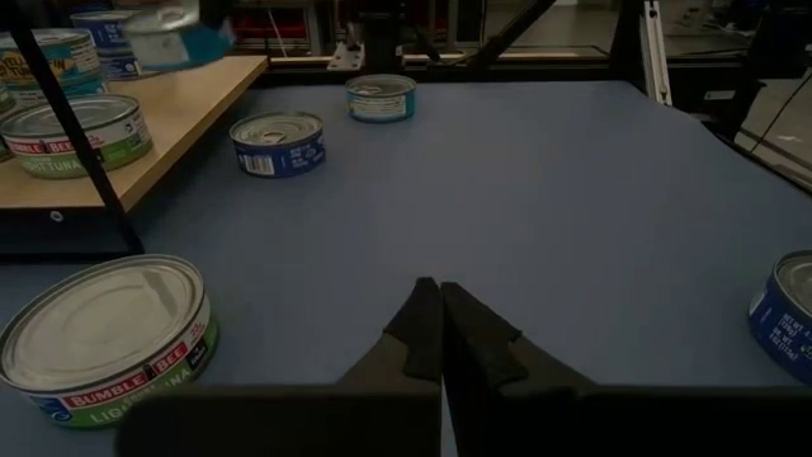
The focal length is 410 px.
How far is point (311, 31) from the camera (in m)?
2.885
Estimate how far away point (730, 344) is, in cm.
21.8
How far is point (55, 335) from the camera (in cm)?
18.4
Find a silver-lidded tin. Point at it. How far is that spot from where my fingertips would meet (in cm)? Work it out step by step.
Where the fingertips would meet: pixel (446, 304), depth ≈ 11.0 cm
Silver-lidded tin: pixel (378, 93), depth ≈ 47.5 cm
Forward = object depth − fingertip depth = 47.5 − 11.0 = 36.5 cm
Right of the fingertips ≈ -4.4 cm
Down from the fingertips ≈ -18.0 cm
Distance = √(forward² + right² + down²) = √(36.5² + (-4.4)² + (-18.0)²) = 40.9 cm
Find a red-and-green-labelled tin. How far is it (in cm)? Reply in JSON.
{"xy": [111, 119], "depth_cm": 28.5}
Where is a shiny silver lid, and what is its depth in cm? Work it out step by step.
Position in the image: (269, 128)
Edge pixels: (231, 129), (320, 129)
Size in the image = 320 − 231 = 89 px
Physical size ≈ 8.5 cm
Distance from the camera = focal length × physical size ÷ size in the image = 410 × 8.5 ÷ 89 = 39.2 cm
